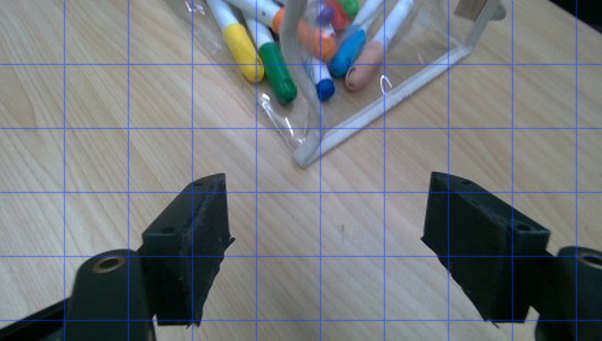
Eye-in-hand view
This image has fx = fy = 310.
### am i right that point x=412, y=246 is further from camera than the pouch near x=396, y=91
No.

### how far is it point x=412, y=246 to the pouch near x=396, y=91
~4.6 inches.

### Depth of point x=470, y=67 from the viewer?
~10.5 inches.

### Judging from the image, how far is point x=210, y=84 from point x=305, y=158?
~3.4 inches.

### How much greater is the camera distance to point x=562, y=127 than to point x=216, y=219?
~6.5 inches.

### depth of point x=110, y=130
~7.2 inches.

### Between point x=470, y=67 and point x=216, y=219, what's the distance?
~10.6 inches.

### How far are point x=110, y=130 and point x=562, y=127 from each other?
~13.3 inches.

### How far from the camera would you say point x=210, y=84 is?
~8.3 inches.

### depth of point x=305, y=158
~7.5 inches.

